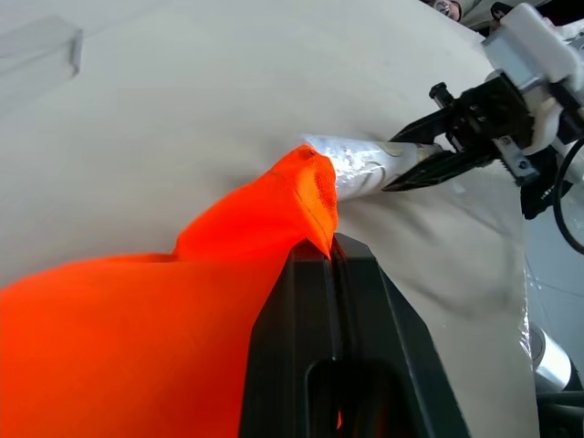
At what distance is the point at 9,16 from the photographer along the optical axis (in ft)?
0.814

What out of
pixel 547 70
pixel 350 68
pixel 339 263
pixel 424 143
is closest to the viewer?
pixel 339 263

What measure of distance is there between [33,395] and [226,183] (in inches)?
5.56

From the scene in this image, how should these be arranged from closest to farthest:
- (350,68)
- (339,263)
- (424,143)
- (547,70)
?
1. (339,263)
2. (547,70)
3. (424,143)
4. (350,68)

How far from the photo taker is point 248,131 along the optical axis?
260 mm

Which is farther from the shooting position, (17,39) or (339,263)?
(17,39)

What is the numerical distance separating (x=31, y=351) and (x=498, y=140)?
286 millimetres

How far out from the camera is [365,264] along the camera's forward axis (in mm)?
74

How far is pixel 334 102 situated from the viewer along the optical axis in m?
0.320

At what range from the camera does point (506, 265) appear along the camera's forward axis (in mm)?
280

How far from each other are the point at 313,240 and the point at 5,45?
0.889 feet

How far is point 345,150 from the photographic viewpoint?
21.3 cm

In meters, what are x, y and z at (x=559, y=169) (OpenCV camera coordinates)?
(0.200, -0.038, 0.266)

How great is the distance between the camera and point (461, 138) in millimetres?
268

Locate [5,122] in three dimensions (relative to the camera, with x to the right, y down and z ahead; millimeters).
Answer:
(-163, -55, 201)

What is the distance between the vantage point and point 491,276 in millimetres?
267

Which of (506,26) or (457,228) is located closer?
(506,26)

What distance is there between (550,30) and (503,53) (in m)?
0.026

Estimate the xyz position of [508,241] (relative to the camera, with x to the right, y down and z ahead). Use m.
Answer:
(0.181, 0.018, 0.299)

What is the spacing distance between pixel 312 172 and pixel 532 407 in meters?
0.223

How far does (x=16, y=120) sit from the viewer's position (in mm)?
204

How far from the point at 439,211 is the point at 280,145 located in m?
0.137

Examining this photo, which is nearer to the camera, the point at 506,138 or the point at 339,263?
the point at 339,263
